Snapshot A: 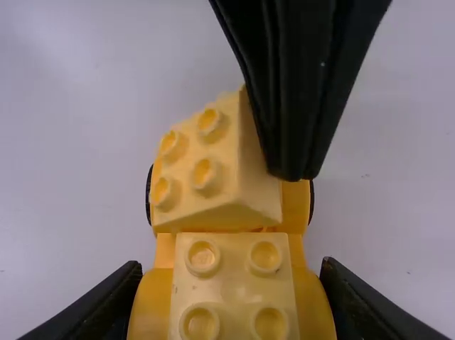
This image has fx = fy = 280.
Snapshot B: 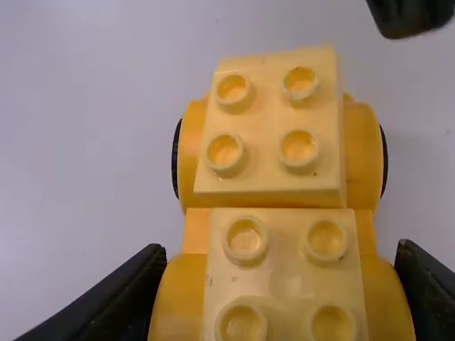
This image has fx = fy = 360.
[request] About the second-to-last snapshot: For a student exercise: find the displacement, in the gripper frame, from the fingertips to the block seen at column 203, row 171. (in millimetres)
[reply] left: 7 / up: 43 / back: 7
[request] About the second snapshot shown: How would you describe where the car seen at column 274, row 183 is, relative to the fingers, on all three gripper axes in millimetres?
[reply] left: 1 / up: 29 / back: 6
